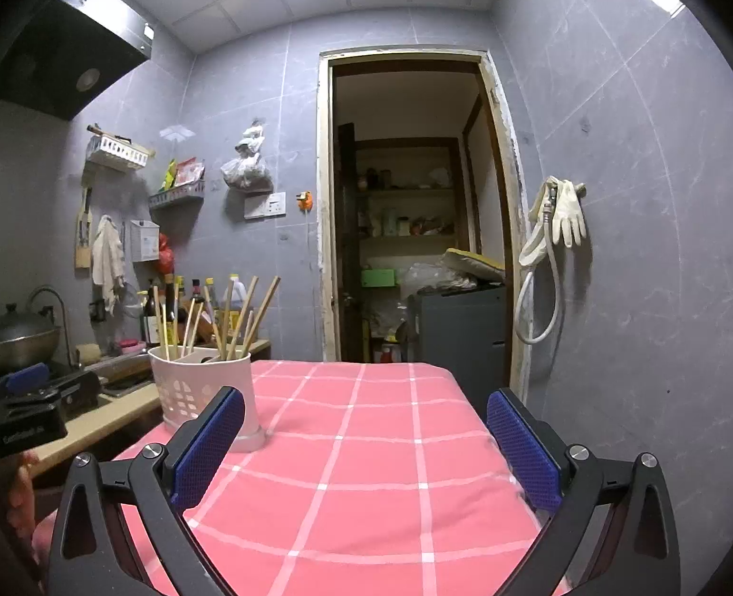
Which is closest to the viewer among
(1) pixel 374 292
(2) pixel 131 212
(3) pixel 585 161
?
(3) pixel 585 161

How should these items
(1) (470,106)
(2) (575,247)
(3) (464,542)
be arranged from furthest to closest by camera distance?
(1) (470,106)
(2) (575,247)
(3) (464,542)

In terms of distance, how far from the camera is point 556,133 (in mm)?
728

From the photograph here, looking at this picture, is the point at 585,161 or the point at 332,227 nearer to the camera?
the point at 585,161

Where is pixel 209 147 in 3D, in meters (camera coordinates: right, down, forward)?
(-0.688, -0.667, 1.030)

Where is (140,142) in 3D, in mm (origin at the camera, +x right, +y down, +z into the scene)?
(-960, -674, 836)

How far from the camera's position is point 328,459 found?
0.317 m

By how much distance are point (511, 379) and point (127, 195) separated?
170.6 cm

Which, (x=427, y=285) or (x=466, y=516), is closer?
(x=466, y=516)

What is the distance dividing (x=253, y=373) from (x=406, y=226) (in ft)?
6.210

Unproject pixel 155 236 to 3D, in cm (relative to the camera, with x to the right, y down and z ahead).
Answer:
(-85.5, -25.7, 94.3)

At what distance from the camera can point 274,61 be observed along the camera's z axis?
97.8 centimetres

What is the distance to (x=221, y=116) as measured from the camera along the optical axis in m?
1.016

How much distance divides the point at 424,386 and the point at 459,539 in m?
0.350

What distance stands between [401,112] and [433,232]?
100.7cm

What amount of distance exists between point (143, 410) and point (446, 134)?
2.524 meters

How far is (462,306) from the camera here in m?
1.345

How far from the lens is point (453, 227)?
2222 millimetres

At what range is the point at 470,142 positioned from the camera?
1.870 metres

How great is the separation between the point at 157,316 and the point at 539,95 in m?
1.316

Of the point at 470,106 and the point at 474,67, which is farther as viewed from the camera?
the point at 470,106

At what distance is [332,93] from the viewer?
101.1 cm

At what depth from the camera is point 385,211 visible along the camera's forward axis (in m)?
2.268
